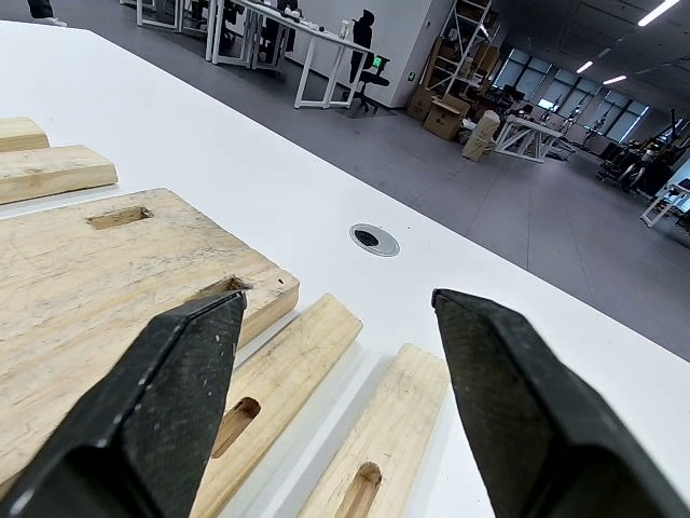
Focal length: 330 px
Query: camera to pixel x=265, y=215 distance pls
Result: 12.6 inches
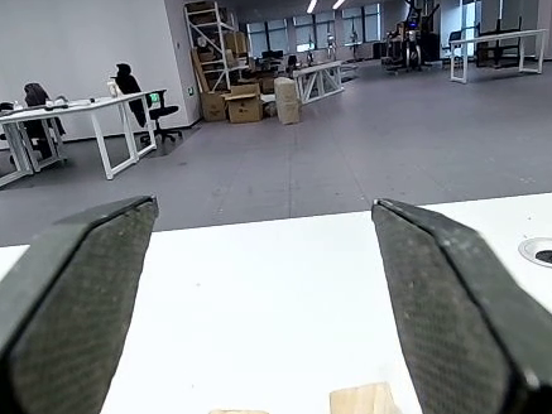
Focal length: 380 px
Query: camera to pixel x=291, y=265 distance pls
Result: 15.6 inches
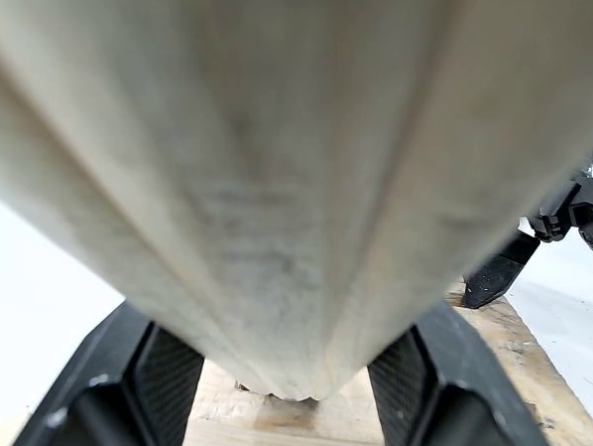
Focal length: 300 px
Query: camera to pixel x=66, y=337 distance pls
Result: 7.1 inches
